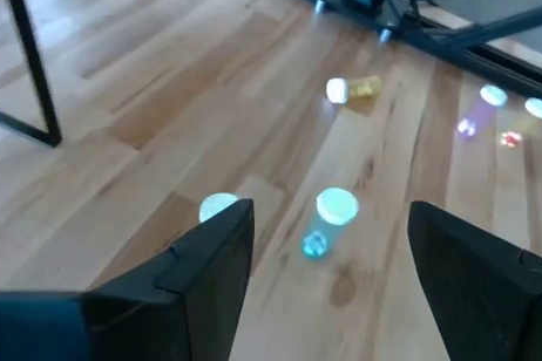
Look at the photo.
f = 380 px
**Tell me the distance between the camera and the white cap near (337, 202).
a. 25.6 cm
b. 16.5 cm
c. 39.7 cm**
a

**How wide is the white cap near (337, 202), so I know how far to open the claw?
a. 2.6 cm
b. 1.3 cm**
a

